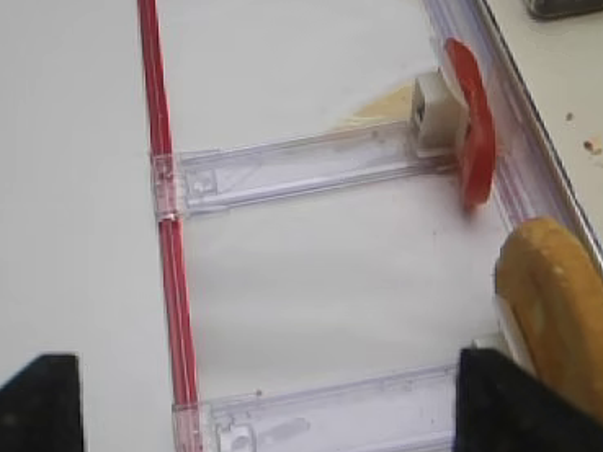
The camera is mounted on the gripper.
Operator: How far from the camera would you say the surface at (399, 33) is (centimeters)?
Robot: 44.8 cm.
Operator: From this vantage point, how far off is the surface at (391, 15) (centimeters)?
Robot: 45.7 cm.
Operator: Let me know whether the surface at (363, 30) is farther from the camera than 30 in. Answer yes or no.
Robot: No.
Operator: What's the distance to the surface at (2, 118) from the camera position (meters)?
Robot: 0.422 m.
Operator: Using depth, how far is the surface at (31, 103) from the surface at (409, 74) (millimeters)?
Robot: 203 mm.
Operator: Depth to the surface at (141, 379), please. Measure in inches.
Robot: 13.3 in.
